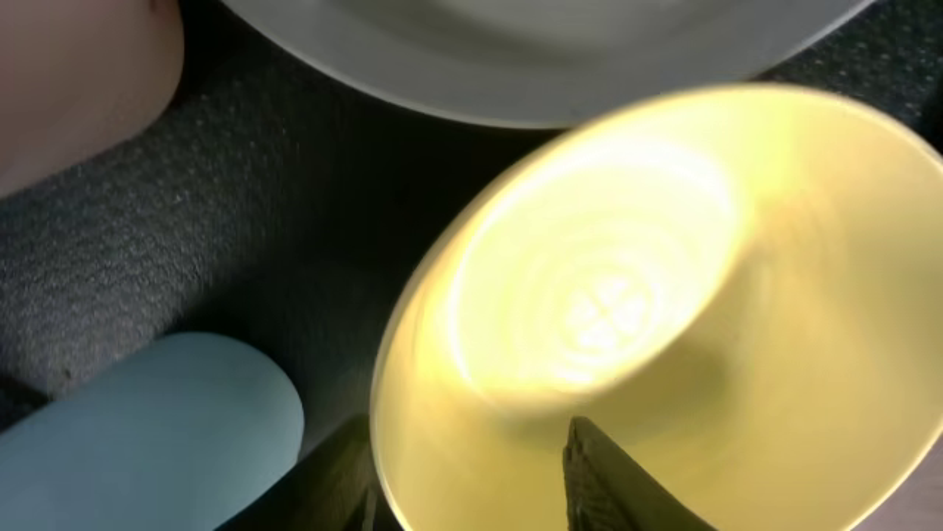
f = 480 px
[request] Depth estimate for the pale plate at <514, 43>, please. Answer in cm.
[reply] 11.4 centimeters
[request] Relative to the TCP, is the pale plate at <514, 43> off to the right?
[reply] yes
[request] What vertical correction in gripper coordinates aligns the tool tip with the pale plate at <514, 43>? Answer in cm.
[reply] up by 7.2 centimeters
